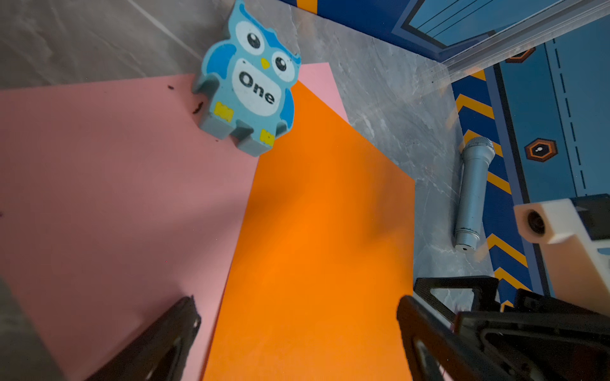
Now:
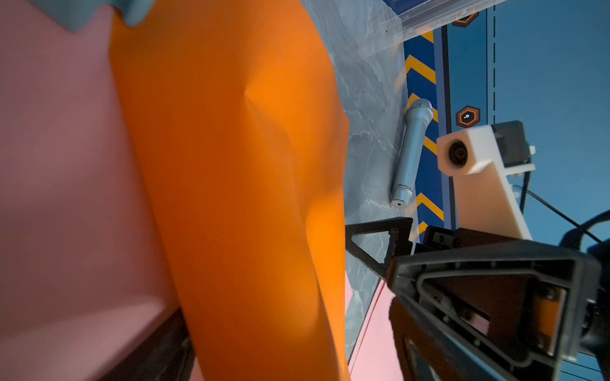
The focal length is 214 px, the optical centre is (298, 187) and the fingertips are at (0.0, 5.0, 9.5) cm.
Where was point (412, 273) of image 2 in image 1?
[476, 326]
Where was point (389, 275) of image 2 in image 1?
[456, 325]
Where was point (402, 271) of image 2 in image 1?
[467, 323]
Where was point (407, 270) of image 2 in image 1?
[472, 323]
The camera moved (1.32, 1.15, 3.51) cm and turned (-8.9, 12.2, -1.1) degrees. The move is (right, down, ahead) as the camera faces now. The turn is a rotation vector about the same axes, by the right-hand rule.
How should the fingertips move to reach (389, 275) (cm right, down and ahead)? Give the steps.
Same point in image 1: (456, 325)
Lens distortion: small
Without the rotation = (456, 325) rotated by (8.9, -12.2, 1.1) degrees = (384, 272)
Shift in x = 384 - 389 = -5 px, too small to triangulate
Depth ≈ 11.1 cm
Right of the camera ≈ 4.7 cm
Down from the camera ≈ 4.3 cm
Offset = (right, down, depth) - fingertips = (4.7, 4.3, 11.1) - (0.0, 5.0, 9.5) = (4.7, -0.7, 1.6) cm
Would the fingertips close on that exact spot? no
